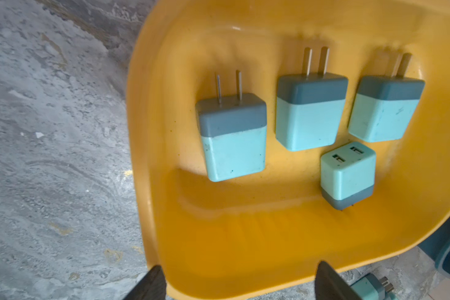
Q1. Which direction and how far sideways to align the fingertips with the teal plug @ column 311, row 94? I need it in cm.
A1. right: 4.5 centimetres

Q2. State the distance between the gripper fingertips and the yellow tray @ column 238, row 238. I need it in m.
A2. 0.071 metres

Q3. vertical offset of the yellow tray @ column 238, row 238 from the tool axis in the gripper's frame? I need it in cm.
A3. down: 4.3 centimetres

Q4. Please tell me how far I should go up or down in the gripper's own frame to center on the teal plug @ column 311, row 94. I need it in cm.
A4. up: 6.1 centimetres

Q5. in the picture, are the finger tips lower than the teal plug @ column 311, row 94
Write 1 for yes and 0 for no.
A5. 1

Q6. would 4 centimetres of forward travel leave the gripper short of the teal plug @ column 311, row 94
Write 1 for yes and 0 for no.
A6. 1

